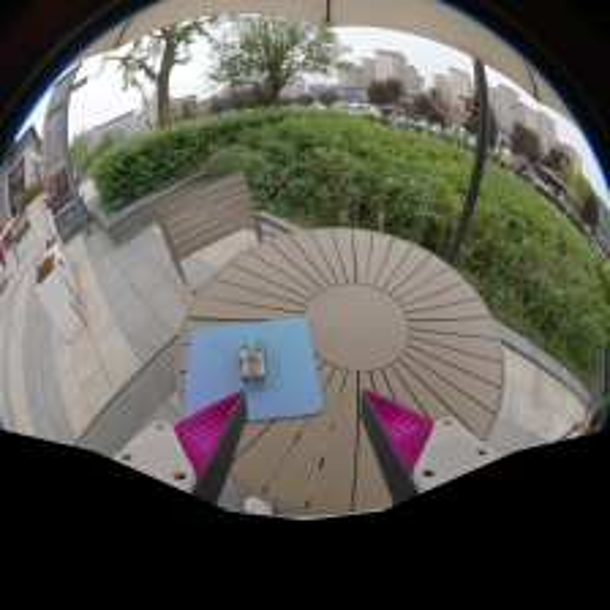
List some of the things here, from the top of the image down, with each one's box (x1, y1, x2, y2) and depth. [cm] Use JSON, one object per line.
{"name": "brown slatted chair", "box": [158, 172, 297, 294], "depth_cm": 97.0}
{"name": "blue mat", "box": [182, 319, 324, 422], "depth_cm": 41.4}
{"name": "small toy car", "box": [240, 340, 267, 387], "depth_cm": 43.6}

